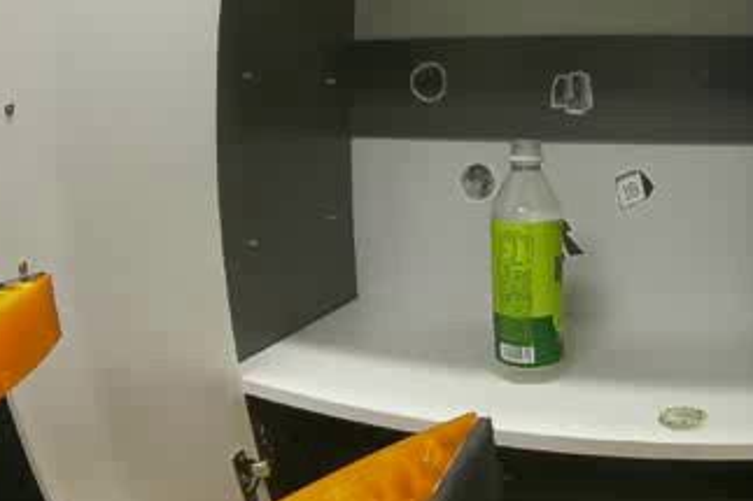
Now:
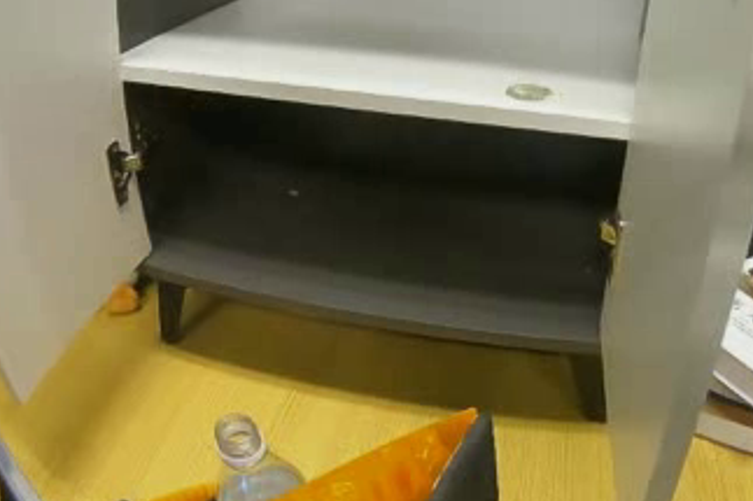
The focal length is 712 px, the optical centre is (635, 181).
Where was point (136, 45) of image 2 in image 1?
[255, 354]
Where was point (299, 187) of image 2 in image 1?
hidden
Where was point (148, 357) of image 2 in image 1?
out of view
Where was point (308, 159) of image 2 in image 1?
hidden
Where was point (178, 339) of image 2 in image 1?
out of view
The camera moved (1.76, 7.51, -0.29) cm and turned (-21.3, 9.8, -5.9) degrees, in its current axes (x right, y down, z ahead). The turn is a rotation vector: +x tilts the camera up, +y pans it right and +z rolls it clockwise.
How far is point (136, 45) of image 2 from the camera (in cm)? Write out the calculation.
In image 1: (255, 354)
Lens distortion: too large to triangulate
Depth ≈ 49.9 cm
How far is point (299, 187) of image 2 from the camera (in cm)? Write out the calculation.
In image 1: hidden, so can't triangulate
Depth ≈ 68.8 cm
